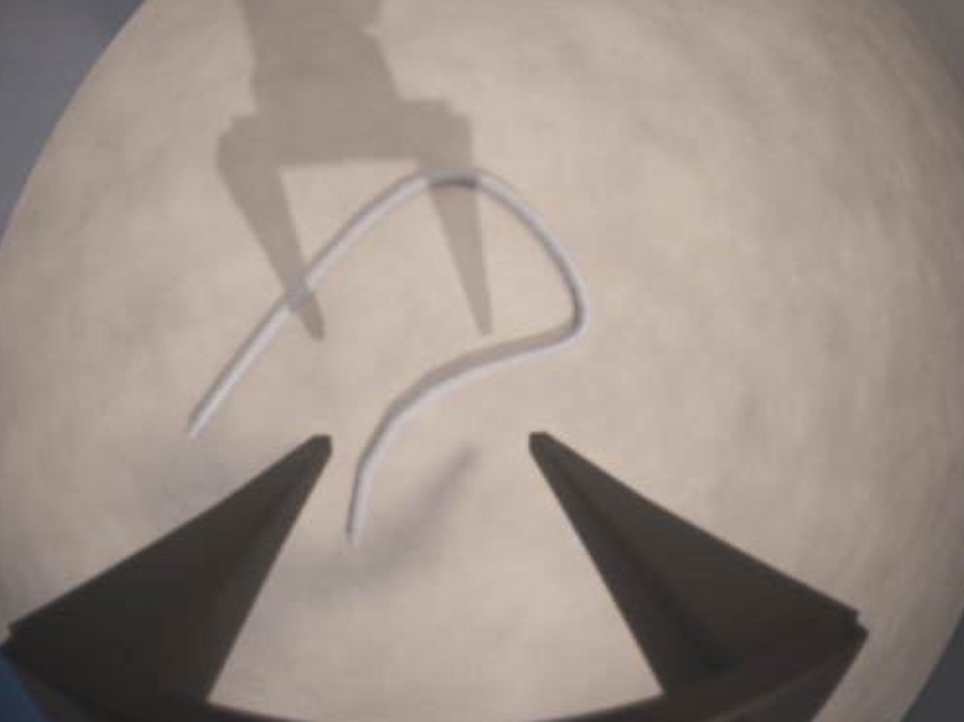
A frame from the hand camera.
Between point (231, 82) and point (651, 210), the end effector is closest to point (651, 210).
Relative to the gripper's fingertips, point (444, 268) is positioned 0.006 meters right, 0.056 meters up and 0.050 meters forward.
